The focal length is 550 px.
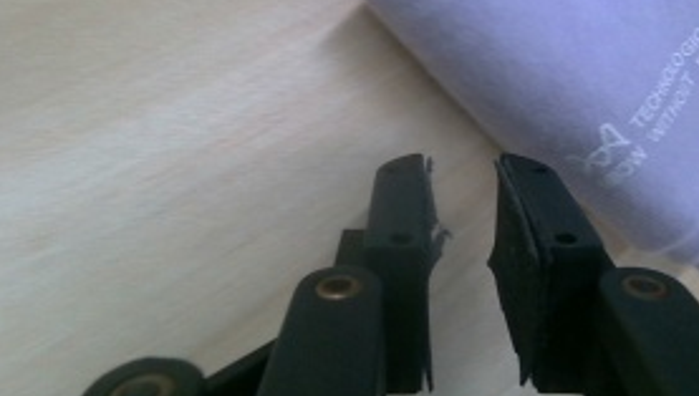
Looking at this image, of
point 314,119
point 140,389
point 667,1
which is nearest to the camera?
point 140,389

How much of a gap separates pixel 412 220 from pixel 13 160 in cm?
7.5

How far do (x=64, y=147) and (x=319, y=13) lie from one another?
2.26 inches

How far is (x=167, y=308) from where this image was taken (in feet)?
0.358

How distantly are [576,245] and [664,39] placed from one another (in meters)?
0.053

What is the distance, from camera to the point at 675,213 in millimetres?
97

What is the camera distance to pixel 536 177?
3.38 inches

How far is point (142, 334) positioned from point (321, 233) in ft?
0.125

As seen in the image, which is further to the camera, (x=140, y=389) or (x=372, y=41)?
(x=372, y=41)

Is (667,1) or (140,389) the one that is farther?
(667,1)

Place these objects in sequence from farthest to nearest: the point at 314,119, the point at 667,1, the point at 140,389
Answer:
the point at 314,119
the point at 667,1
the point at 140,389

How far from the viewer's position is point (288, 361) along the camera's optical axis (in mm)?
58

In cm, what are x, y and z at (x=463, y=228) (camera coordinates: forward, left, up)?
(12.4, -2.6, -0.7)

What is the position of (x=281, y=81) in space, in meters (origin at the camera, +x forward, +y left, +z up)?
(0.118, 0.014, 0.025)

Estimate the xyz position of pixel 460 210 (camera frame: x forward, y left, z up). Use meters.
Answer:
(0.124, -0.026, -0.003)

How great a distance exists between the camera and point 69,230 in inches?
4.20

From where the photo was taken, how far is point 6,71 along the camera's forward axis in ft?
0.350

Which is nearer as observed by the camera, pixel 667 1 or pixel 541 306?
pixel 541 306

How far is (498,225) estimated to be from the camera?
9.3cm

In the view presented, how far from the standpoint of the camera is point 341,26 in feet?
0.400

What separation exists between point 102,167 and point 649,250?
0.109 m

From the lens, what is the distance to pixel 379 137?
0.122 metres

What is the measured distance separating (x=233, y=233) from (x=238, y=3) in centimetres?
4.8
